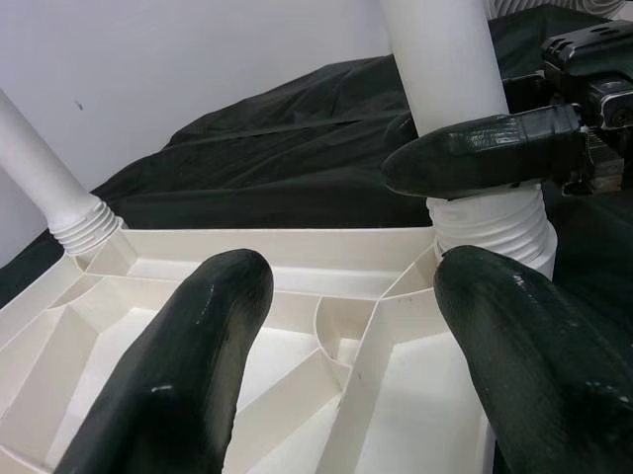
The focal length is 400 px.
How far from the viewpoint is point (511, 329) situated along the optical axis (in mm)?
67

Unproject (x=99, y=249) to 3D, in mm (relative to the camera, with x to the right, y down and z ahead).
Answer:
(-176, 9, 322)

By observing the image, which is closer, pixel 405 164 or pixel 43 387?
pixel 405 164

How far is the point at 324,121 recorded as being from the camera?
1.626ft

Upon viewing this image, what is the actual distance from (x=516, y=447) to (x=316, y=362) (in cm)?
12.4

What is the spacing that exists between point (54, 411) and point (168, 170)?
0.361 meters

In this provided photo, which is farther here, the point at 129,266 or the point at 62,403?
the point at 129,266

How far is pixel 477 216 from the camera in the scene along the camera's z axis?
0.538 ft

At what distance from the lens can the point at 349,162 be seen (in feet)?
1.233

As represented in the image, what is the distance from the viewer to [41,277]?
0.293 meters

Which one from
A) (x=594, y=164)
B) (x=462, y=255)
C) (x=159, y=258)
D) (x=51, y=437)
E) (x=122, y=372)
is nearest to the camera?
(x=122, y=372)

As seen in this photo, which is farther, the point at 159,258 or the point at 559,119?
the point at 159,258

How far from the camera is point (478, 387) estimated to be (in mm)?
81

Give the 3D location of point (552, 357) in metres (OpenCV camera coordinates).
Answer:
(0.035, 0.018, 0.059)

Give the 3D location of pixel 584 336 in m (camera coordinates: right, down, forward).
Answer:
(0.040, 0.015, 0.061)

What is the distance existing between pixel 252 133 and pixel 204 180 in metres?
0.121

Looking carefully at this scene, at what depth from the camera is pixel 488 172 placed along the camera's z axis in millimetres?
149

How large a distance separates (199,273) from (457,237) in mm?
126

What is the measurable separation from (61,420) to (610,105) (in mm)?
308

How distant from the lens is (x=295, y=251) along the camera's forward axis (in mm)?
266

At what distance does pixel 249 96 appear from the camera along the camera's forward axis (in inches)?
25.74

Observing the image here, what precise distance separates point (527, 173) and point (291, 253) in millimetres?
158

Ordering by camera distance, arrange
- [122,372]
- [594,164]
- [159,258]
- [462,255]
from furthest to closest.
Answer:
[159,258], [594,164], [462,255], [122,372]
